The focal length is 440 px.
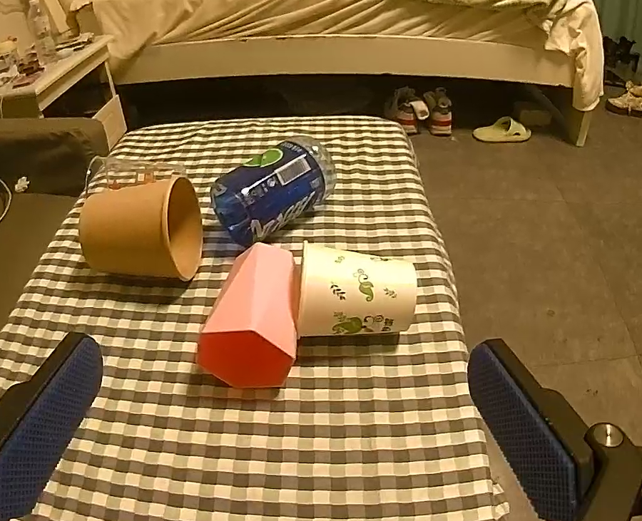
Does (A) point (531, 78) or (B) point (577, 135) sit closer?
(A) point (531, 78)

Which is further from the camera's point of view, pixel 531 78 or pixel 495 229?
pixel 531 78

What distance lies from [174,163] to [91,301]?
0.22 metres

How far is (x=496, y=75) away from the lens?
135.0cm

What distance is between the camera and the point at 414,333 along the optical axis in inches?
12.98

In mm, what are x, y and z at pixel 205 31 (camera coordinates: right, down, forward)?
(-386, -769, 1304)

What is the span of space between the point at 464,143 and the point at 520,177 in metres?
0.26

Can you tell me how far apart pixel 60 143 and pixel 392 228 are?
2.393 ft

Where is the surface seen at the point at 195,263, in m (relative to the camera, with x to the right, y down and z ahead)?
(-0.111, 0.004, 0.381)

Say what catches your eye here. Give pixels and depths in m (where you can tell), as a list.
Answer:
- checked table (273, 502): 0.239 m
- pink faceted cup (252, 321): 0.266 m
- brown paper cup (141, 235): 0.319 m
- clear plastic cup (127, 172)
- blue printed cup (273, 188): 0.380 m

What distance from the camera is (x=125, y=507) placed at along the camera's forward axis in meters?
0.23

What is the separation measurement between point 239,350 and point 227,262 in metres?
0.14

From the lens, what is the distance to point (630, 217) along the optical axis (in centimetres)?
120.2

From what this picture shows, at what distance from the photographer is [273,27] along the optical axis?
1291 mm

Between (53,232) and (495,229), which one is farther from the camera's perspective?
(495,229)

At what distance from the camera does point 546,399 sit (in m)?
0.08

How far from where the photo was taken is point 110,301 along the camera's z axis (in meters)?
0.35

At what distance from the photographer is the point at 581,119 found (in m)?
1.43
